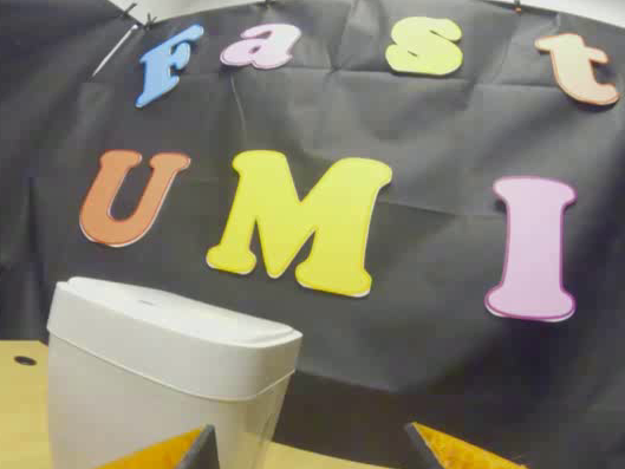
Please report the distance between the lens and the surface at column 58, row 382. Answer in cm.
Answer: It's 25.2 centimeters away.
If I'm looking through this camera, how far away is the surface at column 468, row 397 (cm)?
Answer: Maybe 54.9 centimeters.
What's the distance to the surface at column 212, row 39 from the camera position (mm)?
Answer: 1036 millimeters, roughly.
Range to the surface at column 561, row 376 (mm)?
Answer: 506 millimeters, roughly.
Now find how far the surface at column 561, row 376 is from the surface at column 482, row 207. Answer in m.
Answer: Close to 0.383 meters.
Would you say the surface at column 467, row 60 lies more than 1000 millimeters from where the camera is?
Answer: no
